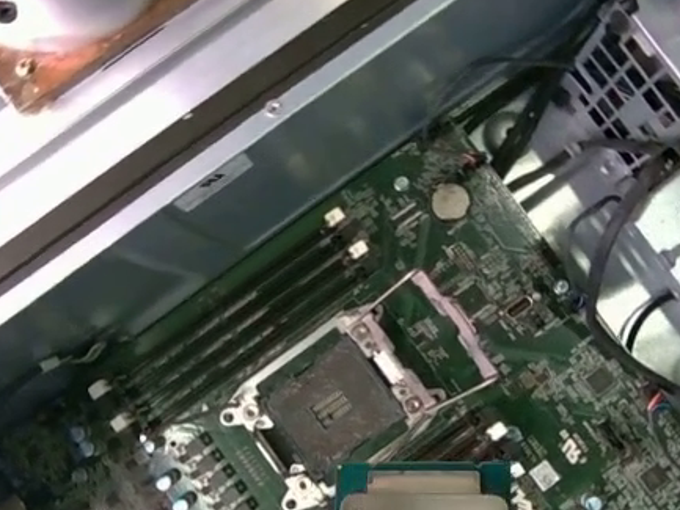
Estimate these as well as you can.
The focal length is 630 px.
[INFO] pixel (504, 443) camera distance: 29.6 cm
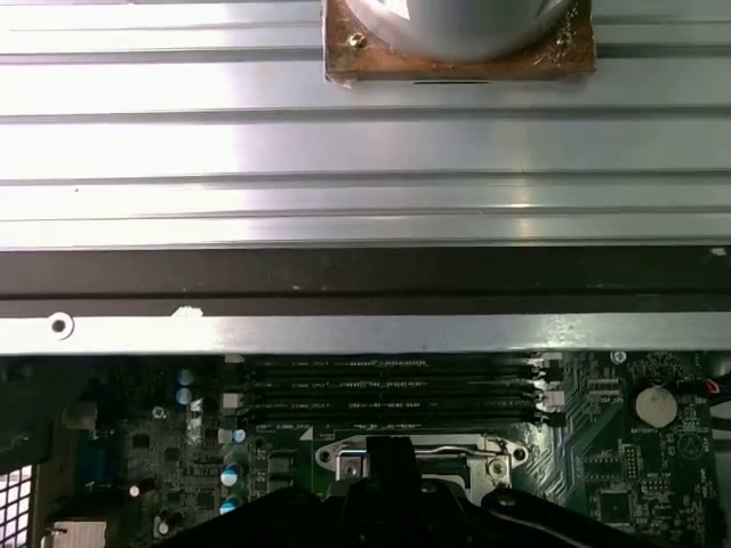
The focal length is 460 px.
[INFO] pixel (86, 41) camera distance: 27.0 cm
